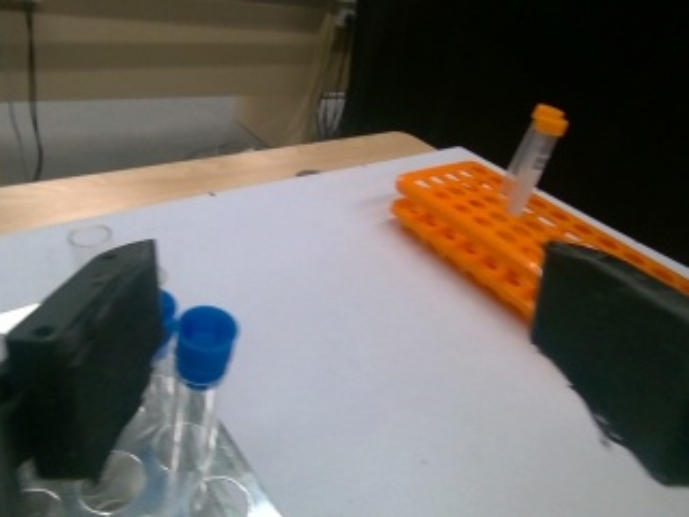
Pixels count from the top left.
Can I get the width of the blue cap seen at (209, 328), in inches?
0.5 inches
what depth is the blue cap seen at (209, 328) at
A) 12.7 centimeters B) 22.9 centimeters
A)
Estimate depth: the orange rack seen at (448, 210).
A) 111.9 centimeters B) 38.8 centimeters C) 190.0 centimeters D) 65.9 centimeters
B)
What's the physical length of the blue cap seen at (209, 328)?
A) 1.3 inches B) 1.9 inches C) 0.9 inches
C)
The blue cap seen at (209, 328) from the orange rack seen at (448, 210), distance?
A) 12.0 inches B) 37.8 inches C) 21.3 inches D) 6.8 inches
A)
